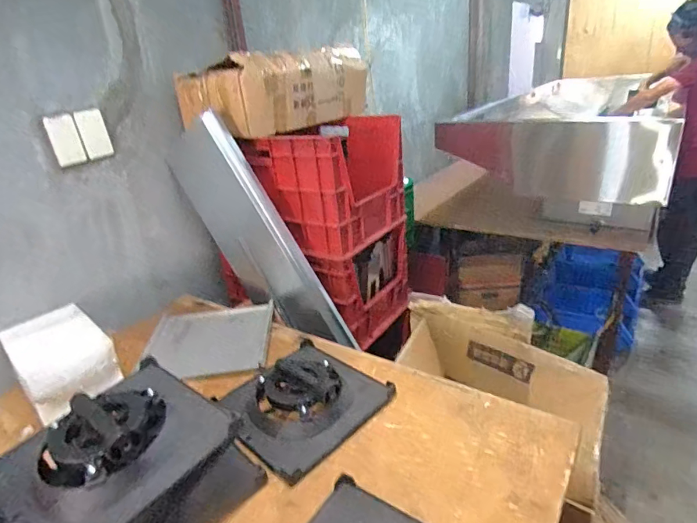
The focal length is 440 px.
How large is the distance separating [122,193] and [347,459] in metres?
0.974

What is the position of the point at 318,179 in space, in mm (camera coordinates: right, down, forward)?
(-79, -214, 1146)

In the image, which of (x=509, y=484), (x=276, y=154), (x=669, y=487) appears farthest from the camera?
(x=669, y=487)

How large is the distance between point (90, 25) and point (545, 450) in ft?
4.710

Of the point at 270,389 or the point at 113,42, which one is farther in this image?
the point at 113,42

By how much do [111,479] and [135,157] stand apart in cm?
95.7

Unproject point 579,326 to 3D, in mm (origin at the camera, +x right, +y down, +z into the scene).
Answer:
(1015, 287, 1935)

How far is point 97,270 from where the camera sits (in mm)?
1284

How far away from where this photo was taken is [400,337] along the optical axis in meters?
1.576

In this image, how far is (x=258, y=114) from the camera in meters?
1.168

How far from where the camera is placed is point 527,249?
6.817 feet

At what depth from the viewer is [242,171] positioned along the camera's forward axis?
1169 mm

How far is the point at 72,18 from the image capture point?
1.102 metres

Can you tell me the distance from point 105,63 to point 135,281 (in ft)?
2.054

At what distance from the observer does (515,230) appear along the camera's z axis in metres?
2.084

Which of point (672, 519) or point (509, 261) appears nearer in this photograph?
point (672, 519)

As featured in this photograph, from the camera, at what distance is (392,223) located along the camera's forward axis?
141.4 centimetres

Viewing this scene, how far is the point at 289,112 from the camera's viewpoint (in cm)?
123.8

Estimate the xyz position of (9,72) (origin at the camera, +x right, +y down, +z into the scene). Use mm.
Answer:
(-767, -427, 995)

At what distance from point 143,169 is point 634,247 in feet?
6.054

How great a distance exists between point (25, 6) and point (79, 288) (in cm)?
70.9

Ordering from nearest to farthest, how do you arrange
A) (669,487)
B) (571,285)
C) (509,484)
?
(509,484), (669,487), (571,285)

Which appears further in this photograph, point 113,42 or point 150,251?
point 150,251
